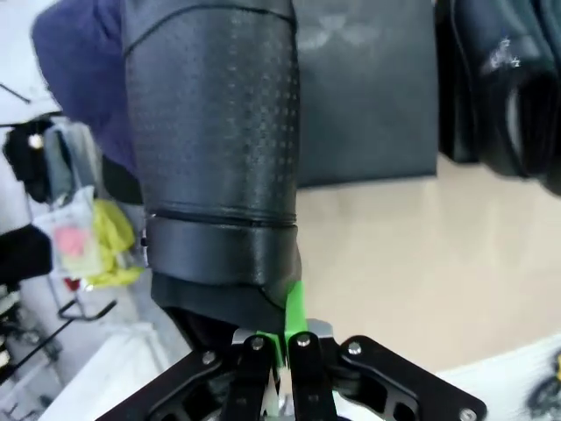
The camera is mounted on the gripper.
Distance from camera: which is greater, the spot at pixel (237,89) or the spot at pixel (472,199)? Format: JSON
Answer: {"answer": "spot at pixel (472,199)"}
Who is nearer to the camera, the spot at pixel (490,105) or the spot at pixel (9,201)? Format: JSON
Answer: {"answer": "spot at pixel (490,105)"}
How far into the scene is the spot at pixel (341,173), counting from the camera (inches)? Format: JSON
Answer: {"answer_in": 13.3}
What distance separates the spot at pixel (252,346) from the camera (inches)? Format: JSON
Answer: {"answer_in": 4.2}
Estimate the true distance between the spot at pixel (472,199) and the spot at pixel (490,105). (in inches) Format: JSON
Answer: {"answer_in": 7.6}
From the camera, how far is the spot at pixel (73,13) (inches)? Format: JSON
Answer: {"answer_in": 19.6}
